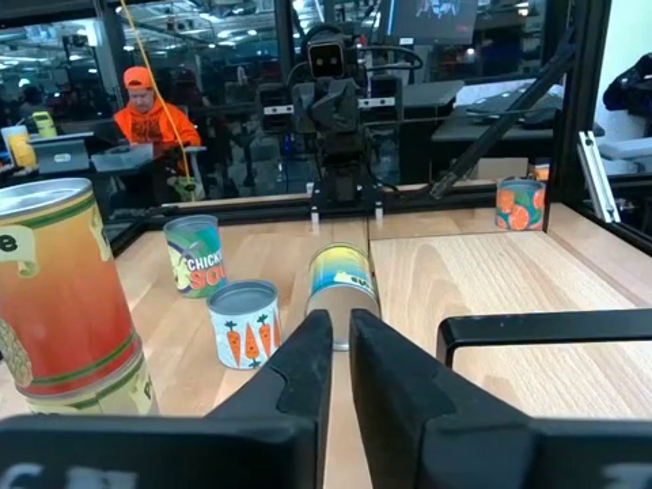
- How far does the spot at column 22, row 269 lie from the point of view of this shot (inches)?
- 7.5 inches
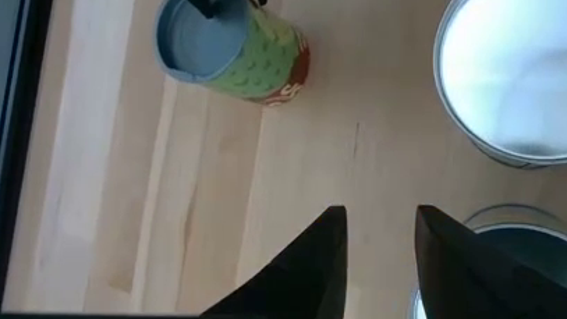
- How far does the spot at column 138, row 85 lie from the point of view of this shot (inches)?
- 15.4 inches
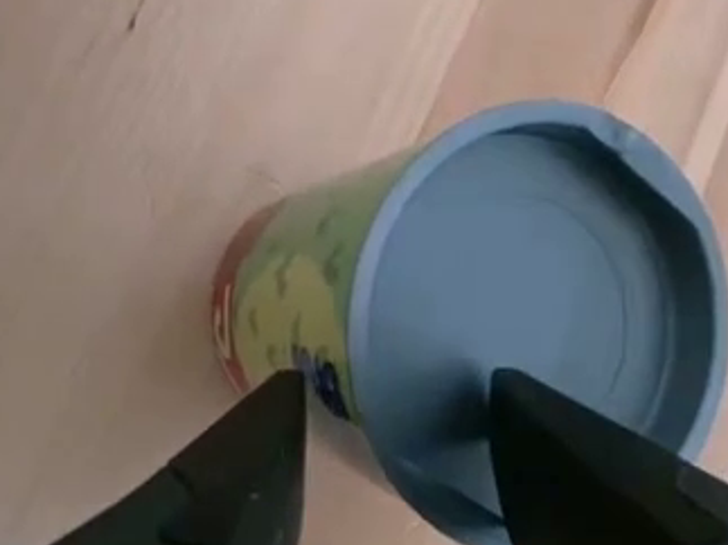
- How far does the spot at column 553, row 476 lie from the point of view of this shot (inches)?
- 3.3 inches
